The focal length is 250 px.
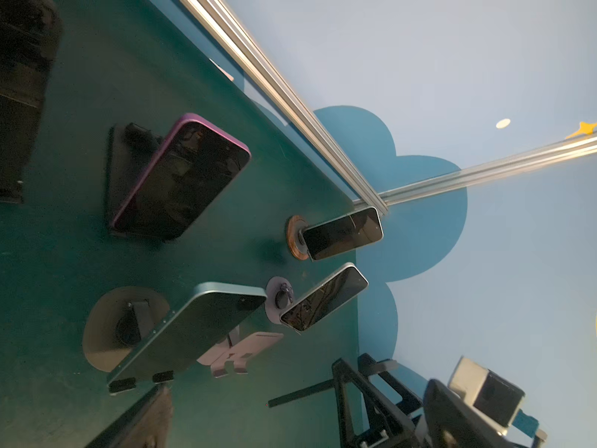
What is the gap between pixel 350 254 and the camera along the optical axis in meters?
0.754

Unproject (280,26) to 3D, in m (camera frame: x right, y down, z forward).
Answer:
(-0.027, -0.267, 0.394)

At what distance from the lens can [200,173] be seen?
0.757ft

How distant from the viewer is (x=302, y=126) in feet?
1.616

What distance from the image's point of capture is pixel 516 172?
64.3 centimetres

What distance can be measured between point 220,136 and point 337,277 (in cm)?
24.7

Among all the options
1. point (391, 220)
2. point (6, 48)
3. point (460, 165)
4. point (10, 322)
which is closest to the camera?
point (6, 48)

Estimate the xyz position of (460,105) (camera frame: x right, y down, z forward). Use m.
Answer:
(0.316, -0.212, 0.511)

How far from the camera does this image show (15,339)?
0.627 ft

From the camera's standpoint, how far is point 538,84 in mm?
468

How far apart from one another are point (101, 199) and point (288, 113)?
321 millimetres

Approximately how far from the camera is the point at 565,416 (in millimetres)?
479

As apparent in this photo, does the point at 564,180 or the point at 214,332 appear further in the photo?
the point at 564,180

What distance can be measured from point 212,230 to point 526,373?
71.9 centimetres

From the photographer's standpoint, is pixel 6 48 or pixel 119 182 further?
pixel 119 182

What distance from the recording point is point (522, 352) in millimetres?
543

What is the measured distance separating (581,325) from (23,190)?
2.970 ft

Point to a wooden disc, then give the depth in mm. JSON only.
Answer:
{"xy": [296, 236], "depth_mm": 512}
